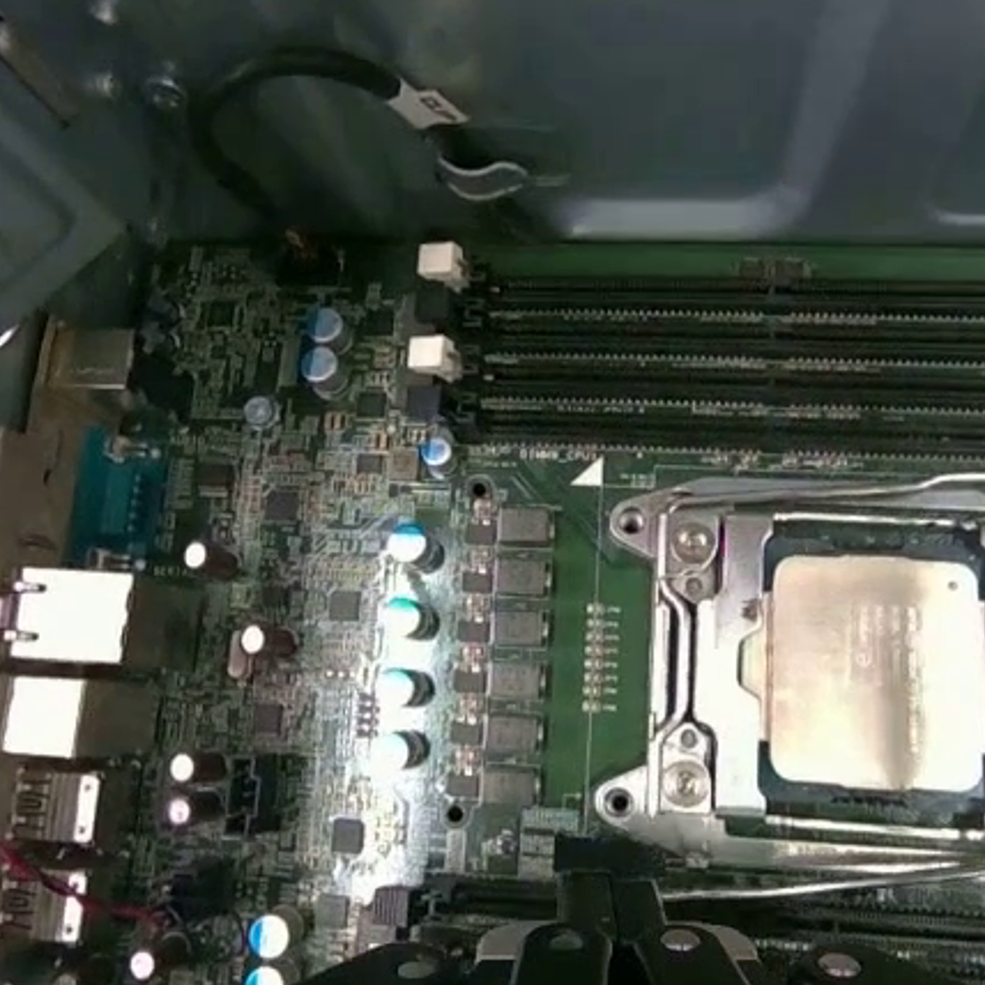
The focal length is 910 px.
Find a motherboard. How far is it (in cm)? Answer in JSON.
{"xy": [466, 498], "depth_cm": 19.5}
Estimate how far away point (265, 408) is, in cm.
20.1
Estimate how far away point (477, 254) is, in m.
0.206
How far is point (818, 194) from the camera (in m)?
0.184
